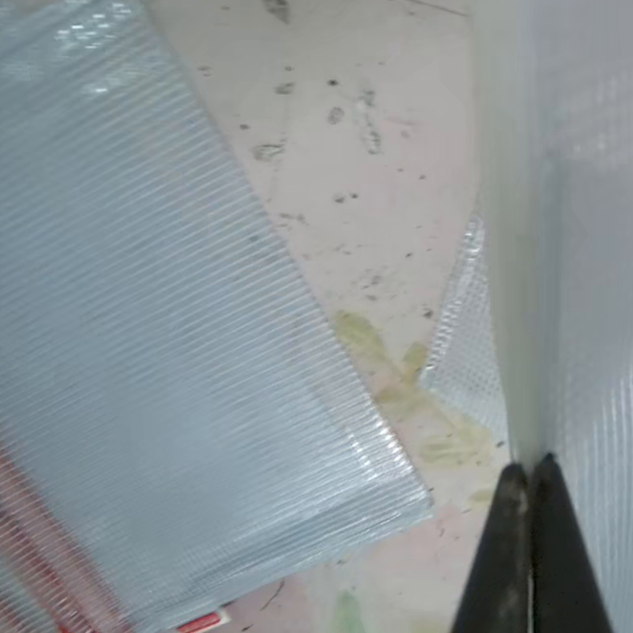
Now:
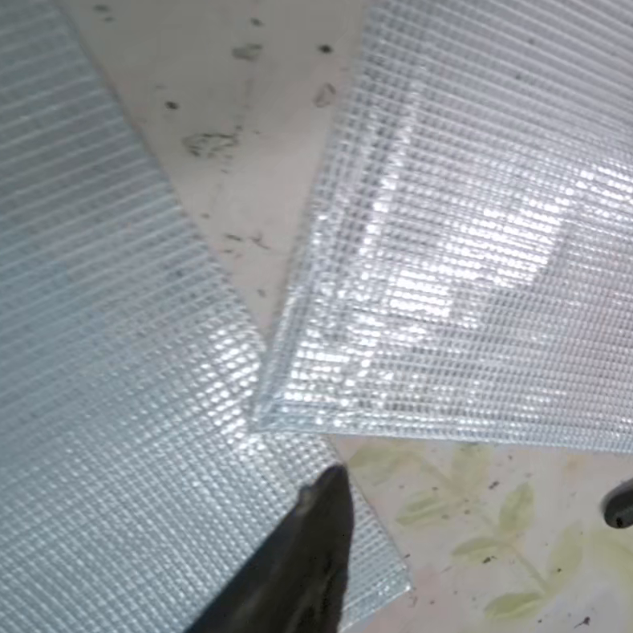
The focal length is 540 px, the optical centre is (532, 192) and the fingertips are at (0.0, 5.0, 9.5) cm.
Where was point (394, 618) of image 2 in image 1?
[425, 542]
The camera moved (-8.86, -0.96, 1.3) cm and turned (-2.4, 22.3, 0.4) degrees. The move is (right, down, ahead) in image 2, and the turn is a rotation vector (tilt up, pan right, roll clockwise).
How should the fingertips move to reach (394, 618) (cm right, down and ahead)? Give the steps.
Same point in image 1: (425, 542)
Lens distortion: small
With the camera's turn undone = (425, 542) rotated by (2.4, -22.3, -0.4) degrees = (185, 568)
Shift in x = 185 - 394 = -209 px
Pixels from centre = 185 - 532 = -347 px
Depth = (focal length * move right - pixels from centre * move ahead) / shift = (540 * (-8.86) - (-347) * 1.3) / (-209) = (-4784.4 - (-451.1)) / (-209) = -4333.3 / (-209) = 20.7 cm
Right of the camera ≈ -5.3 cm
Down from the camera ≈ 15.4 cm
From the fingertips = (right, down, depth) - fingertips = (-5.3, 15.4, 20.7) - (0.0, 5.0, 9.5) = (-5.3, 10.4, 11.2) cm
If I closed now, would that point be between the fingertips? no
